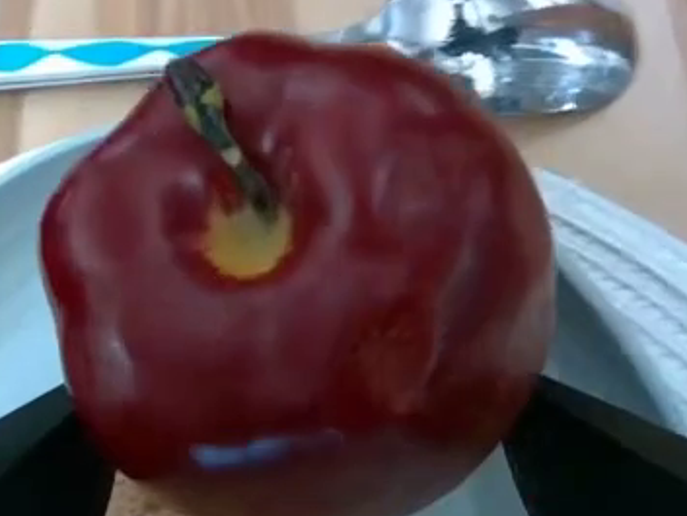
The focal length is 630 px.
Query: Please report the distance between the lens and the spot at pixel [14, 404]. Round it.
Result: 6 in
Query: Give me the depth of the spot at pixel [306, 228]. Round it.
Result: 3 in
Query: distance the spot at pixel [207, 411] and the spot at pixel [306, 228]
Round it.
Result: 1 in
